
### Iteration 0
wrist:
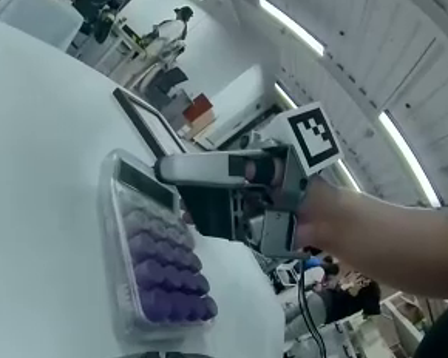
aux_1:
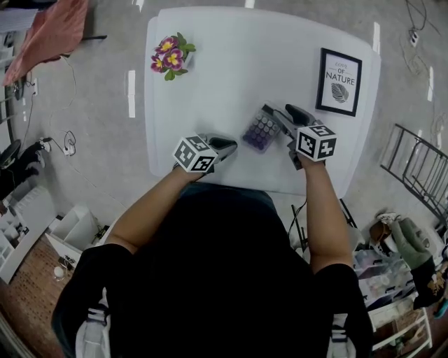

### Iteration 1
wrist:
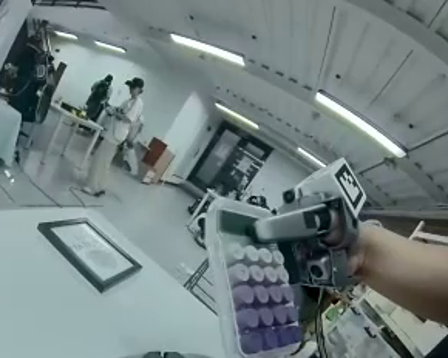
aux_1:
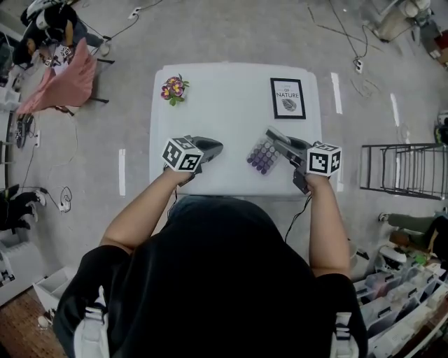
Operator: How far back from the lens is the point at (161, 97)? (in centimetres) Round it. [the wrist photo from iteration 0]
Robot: 493cm
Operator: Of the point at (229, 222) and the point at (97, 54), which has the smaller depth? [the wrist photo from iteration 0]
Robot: The point at (229, 222)
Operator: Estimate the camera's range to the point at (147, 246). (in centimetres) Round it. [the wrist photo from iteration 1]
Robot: 240cm
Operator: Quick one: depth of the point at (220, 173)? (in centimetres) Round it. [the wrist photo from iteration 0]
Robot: 21cm
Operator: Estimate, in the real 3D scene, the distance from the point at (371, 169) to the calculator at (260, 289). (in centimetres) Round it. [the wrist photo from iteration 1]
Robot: 507cm
